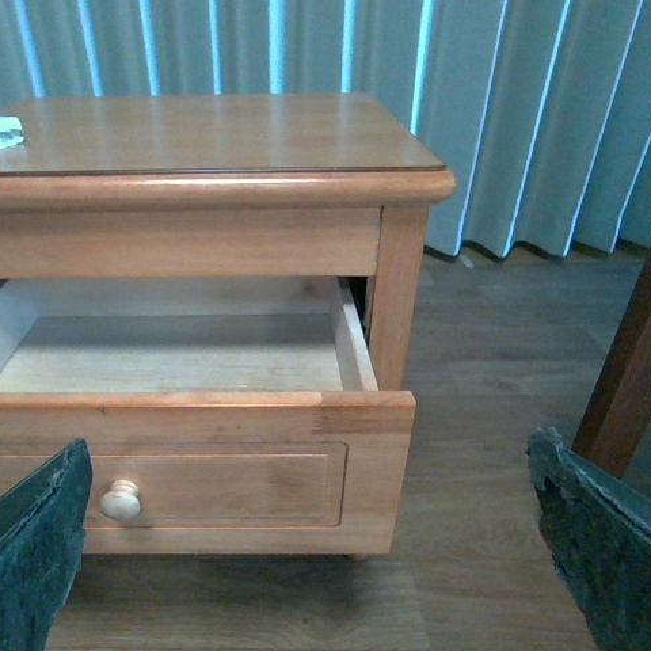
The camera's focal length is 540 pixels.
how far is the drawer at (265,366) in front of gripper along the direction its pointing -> 35.7 cm.
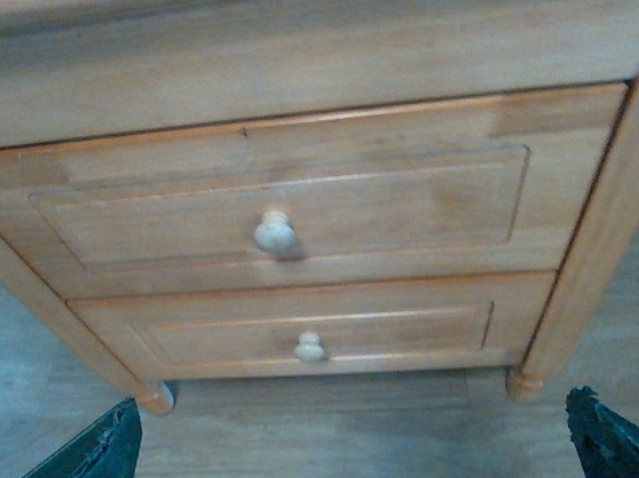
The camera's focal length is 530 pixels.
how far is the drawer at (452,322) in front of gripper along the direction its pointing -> 27.4 cm.
